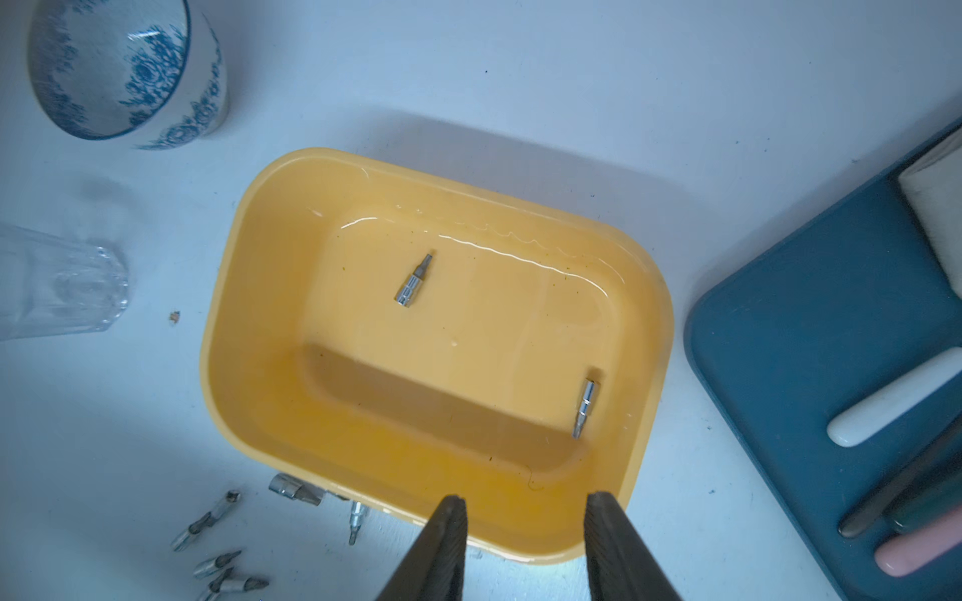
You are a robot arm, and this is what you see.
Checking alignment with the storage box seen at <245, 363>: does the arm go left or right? Left.
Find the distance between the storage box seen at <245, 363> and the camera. 22.3 cm.
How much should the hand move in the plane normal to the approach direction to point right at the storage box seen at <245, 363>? Left 17.0 cm and down 4.2 cm.
